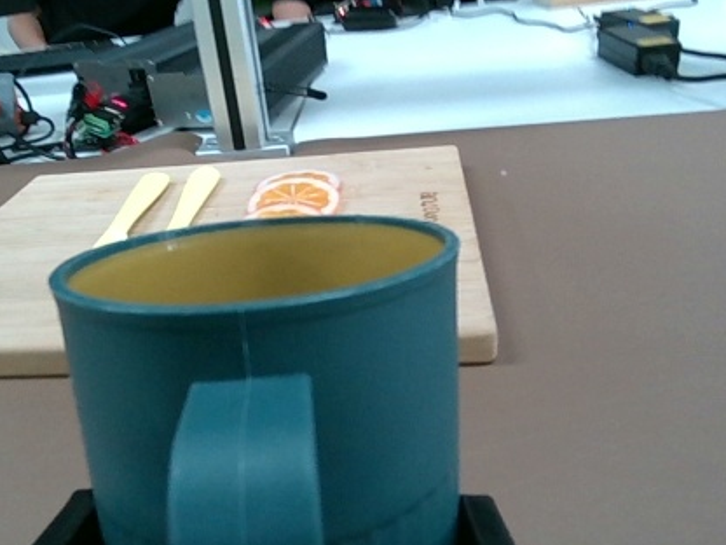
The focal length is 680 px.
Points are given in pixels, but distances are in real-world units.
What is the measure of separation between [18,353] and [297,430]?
269 millimetres

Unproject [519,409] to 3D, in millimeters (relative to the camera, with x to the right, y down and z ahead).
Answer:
(62, 55, 271)

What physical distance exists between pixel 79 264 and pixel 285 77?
1.969 ft

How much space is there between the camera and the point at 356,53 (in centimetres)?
93.0

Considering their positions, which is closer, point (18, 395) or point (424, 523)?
point (424, 523)

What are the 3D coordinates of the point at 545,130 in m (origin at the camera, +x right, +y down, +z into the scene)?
(0.147, -0.115, 0.557)

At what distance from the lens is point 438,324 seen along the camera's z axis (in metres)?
0.12

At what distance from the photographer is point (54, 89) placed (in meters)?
0.92

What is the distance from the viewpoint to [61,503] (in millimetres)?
244

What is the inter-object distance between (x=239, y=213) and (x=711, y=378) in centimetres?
27.4

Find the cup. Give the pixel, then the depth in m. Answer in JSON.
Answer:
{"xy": [267, 435], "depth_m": 0.092}

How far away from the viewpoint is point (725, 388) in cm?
27.3

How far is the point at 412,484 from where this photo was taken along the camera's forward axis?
0.12 metres

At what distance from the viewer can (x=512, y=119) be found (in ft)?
2.03

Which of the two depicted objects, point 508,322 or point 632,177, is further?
point 632,177

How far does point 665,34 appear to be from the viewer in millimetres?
725

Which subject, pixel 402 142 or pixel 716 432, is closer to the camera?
pixel 716 432

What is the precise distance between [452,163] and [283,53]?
31.7 cm
